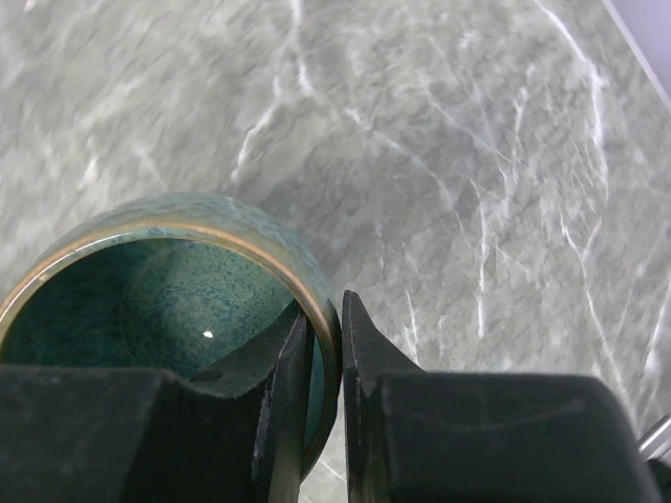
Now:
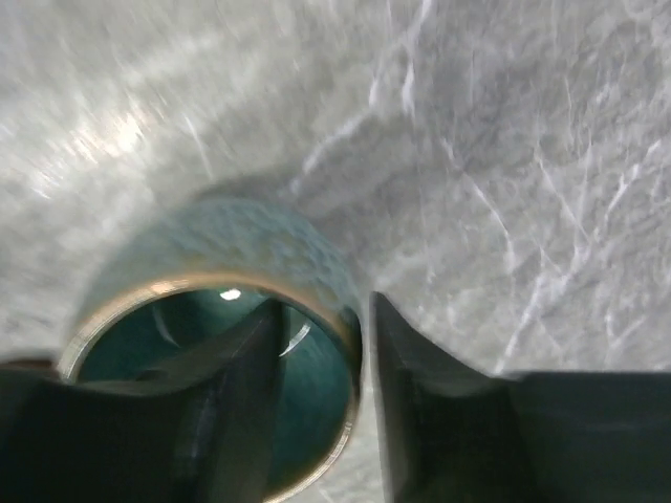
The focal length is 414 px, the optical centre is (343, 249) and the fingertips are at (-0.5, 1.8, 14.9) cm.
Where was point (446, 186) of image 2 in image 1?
[363, 145]
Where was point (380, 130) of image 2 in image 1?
[291, 114]
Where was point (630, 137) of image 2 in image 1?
[506, 67]
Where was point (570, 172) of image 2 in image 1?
[467, 107]
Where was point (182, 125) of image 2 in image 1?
[129, 150]
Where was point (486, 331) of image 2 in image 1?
[452, 271]
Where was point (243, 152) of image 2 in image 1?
[185, 160]
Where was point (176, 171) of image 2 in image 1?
[135, 187]
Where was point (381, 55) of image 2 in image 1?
[273, 57]
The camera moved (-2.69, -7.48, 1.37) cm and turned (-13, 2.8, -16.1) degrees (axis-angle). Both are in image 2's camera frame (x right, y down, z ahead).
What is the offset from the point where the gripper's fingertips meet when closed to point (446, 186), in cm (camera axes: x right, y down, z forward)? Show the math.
Same point in image 1: (363, 145)
Lens distortion: small
Without the rotation = (363, 145) rotated by (13, -2.8, 16.1) degrees = (388, 47)
Shift in y = 47 - 186 = -139 px
Pixels from centre = 47 - 249 = -202 px
Depth = (focal length * move down - pixels from centre * move ahead) / shift = (414 * (-7.48) - (-202) * 1.37) / (-139) = (-3096.72 - (-276.74)) / (-139) = -2819.98 / (-139) = 20.3 cm
Right of the camera = (x - centre x) * depth / focal length = (446 - 343) * 20.3 / 414 = 5.1 cm
Down from the camera = (y - centre y) * depth / focal length = (186 - 249) * 20.3 / 414 = -3.1 cm
Offset = (right, down, depth) - fingertips = (5.1, -3.1, 20.3) - (-0.5, 1.8, 14.9) = (5.6, -4.9, 5.4) cm
Would the fingertips close on that exact spot? no
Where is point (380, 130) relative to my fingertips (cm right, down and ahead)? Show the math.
Same point in image 1: (291, 114)
Lens distortion: small
Without the rotation = (291, 114) rotated by (13, -2.8, 16.1) degrees = (322, -14)
Shift in y = -14 - 130 = -144 px
Pixels from centre = -14 - 249 = -263 px
Depth = (focal length * move down - pixels from centre * move ahead) / shift = (414 * (-7.48) - (-263) * 1.37) / (-144) = (-3096.72 - (-360.31)) / (-144) = -2736.41 / (-144) = 19.0 cm
Right of the camera = (x - centre x) * depth / focal length = (380 - 343) * 19.0 / 414 = 1.7 cm
Down from the camera = (y - centre y) * depth / focal length = (130 - 249) * 19.0 / 414 = -5.5 cm
Offset = (right, down, depth) - fingertips = (1.7, -5.5, 19.0) - (-0.5, 1.8, 14.9) = (2.2, -7.3, 4.1) cm
Would the fingertips close on that exact spot? no
